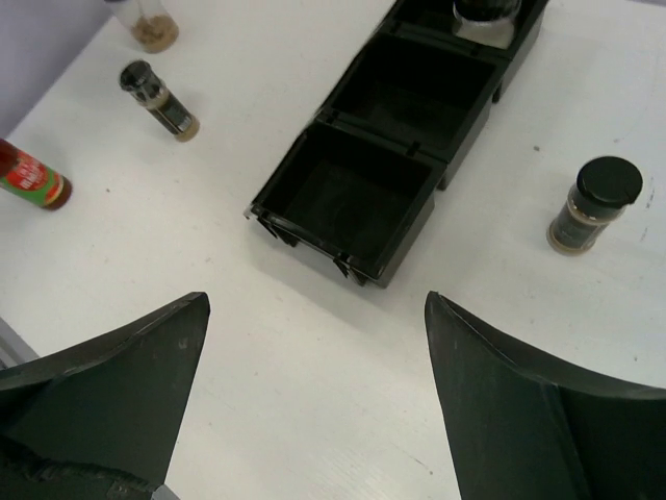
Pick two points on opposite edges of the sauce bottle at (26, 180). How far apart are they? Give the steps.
True span ≈ 5.0 cm
Endpoints: (18, 195), (38, 161)
Apparent span = √((38 - 18)² + (195 - 161)²) = 39 px
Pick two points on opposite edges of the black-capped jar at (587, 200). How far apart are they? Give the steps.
True span ≈ 4.0 cm
Endpoints: (572, 186), (610, 222)
Apparent span = √((610 - 572)² + (222 - 186)²) = 52 px
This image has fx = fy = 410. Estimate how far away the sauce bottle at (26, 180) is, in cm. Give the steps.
Depth = focal length · true span / apparent span = 410 · 5.0 / 39 = 52.6 cm
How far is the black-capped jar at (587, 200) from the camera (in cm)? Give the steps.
Depth = focal length · true span / apparent span = 410 · 4.0 / 52 = 31.5 cm
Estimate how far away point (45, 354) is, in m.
0.480
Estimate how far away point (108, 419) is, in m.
0.085
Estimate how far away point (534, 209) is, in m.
0.398
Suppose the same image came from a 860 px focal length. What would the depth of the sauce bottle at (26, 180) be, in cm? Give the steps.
Depth = focal length · true span / apparent span = 860 · 5.0 / 39 = 110.3 cm
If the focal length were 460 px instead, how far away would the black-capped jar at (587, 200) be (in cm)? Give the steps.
Depth = focal length · true span / apparent span = 460 · 4.0 / 52 = 35.4 cm
